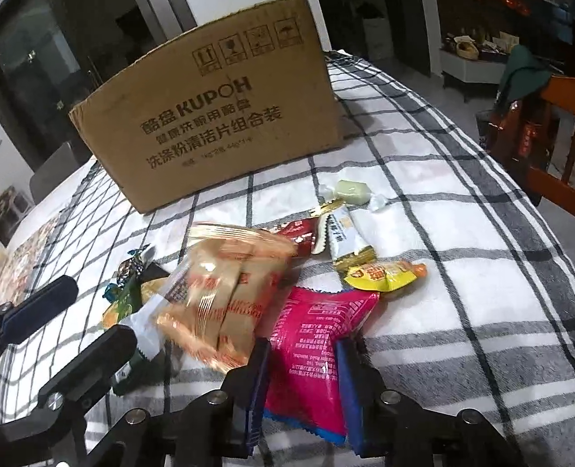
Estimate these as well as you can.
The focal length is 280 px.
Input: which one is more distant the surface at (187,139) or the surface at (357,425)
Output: surface at (187,139)
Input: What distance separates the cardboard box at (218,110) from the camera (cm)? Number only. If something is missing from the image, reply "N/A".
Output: 21.4
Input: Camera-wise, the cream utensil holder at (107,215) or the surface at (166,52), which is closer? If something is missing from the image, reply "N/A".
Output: N/A
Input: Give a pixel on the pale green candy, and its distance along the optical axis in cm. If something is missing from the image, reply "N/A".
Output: (350,188), 19.9 cm
